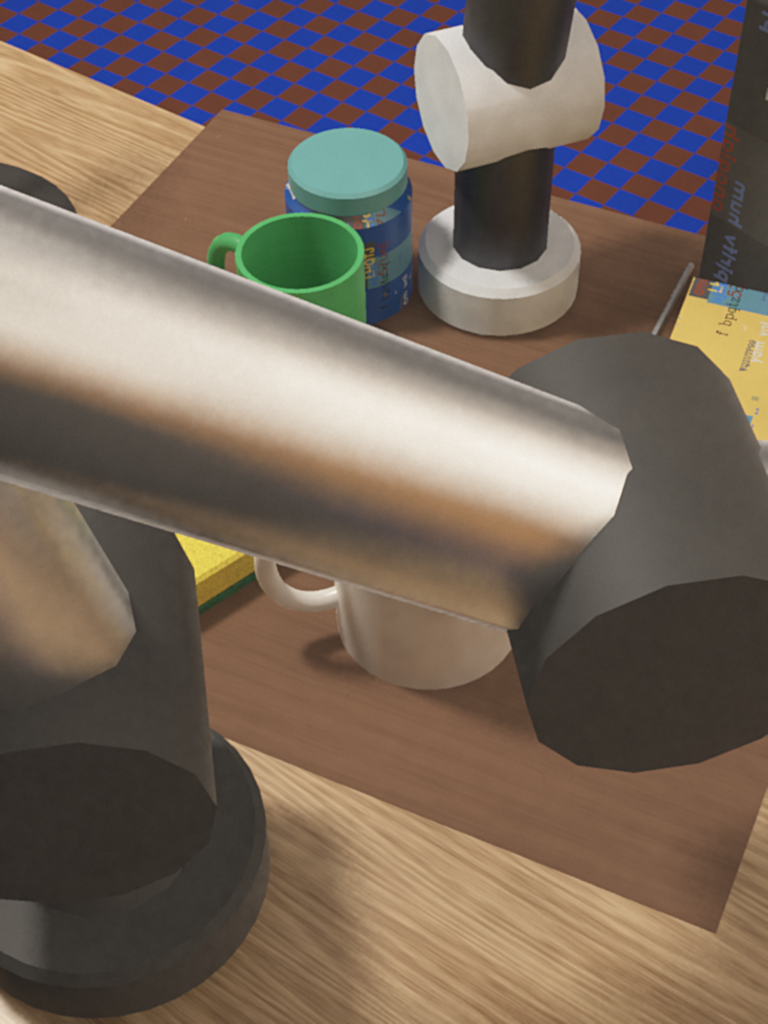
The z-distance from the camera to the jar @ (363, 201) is thirty-three inches.
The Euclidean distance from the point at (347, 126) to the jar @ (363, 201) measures sixty-two inches.
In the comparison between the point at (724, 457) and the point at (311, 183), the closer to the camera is the point at (724, 457).
